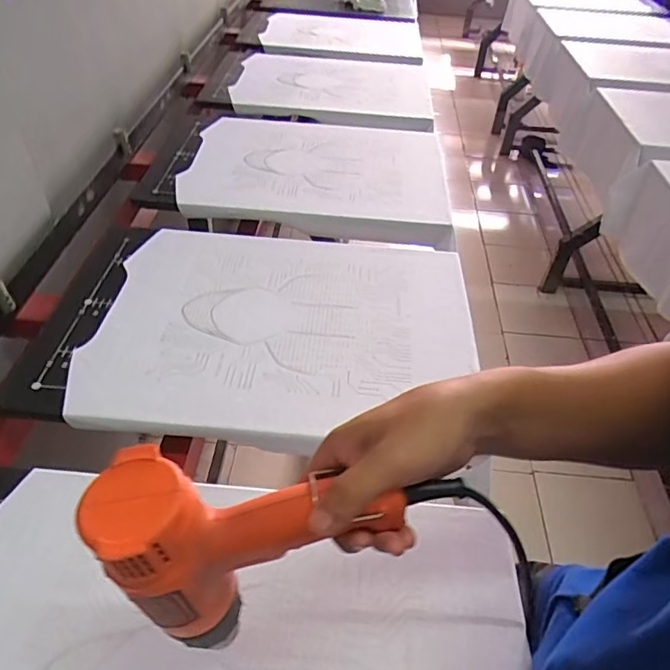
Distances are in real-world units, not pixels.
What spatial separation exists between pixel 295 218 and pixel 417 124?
0.590 meters

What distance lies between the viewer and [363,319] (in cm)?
76.9

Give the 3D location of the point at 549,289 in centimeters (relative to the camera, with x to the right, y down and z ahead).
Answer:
(101.2, -21.5, 243.8)

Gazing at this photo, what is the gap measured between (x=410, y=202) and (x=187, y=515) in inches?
34.81

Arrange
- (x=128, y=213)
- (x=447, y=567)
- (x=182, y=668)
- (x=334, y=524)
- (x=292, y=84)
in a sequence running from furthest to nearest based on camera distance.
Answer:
(x=292, y=84)
(x=128, y=213)
(x=447, y=567)
(x=182, y=668)
(x=334, y=524)

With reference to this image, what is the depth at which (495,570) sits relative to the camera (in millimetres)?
511

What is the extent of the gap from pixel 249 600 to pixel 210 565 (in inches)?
7.69

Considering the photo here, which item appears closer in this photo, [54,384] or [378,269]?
[54,384]

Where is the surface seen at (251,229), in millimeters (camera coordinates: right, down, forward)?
(-166, -210, 1030)

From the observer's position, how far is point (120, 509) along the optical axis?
0.282m

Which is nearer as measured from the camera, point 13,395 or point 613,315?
point 13,395

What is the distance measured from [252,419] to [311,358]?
0.422 ft

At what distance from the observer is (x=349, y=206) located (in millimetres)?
1033

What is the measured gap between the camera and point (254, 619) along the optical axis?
470 millimetres

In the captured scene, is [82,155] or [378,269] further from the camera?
[82,155]

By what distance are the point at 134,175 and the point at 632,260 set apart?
1.227 meters

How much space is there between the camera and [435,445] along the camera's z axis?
0.985ft

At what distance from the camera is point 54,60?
51.27 inches

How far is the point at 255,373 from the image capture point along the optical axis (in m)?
0.678

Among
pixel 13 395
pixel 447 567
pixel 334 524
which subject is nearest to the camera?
pixel 334 524

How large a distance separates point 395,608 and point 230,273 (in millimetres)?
552

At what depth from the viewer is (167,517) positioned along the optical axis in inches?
10.97

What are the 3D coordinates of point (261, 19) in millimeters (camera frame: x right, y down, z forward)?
(-317, -1362, 2231)
